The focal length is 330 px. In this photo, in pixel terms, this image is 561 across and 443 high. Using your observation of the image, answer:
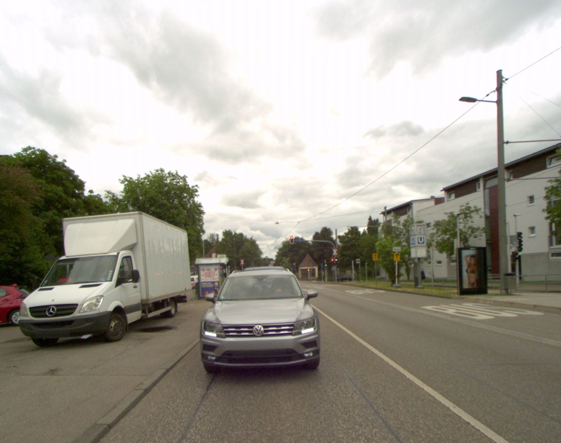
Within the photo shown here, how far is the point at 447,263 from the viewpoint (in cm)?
4145

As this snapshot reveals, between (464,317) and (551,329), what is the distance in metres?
2.77

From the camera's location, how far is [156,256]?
33.8 feet

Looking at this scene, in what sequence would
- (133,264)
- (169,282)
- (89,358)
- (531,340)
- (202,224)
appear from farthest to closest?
(202,224) → (169,282) → (133,264) → (531,340) → (89,358)

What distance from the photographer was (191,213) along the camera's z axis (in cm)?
5207

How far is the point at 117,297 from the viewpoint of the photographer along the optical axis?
7797mm

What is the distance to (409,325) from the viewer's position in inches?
388

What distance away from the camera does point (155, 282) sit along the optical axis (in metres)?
9.81

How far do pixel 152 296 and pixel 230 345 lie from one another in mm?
6037

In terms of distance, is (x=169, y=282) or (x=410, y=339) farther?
(x=169, y=282)

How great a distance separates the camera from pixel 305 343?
15.1 feet

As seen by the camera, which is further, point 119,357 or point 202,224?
point 202,224

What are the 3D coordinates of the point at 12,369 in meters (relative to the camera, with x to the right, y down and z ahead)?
(-4.96, 2.70, 5.59)

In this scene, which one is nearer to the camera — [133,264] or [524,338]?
[524,338]

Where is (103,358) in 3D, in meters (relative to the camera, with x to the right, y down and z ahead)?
(-3.63, 2.78, 6.31)

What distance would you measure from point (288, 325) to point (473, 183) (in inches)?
1538

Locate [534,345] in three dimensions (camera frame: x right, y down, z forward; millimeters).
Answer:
(5560, 2740, 7265)

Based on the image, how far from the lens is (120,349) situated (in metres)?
7.23

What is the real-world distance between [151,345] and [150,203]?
130 feet

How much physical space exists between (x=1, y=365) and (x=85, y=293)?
2.08 m

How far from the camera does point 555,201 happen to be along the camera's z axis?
994 inches

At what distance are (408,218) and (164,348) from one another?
4486 centimetres

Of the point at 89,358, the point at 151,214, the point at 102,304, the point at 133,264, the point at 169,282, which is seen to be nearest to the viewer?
the point at 89,358
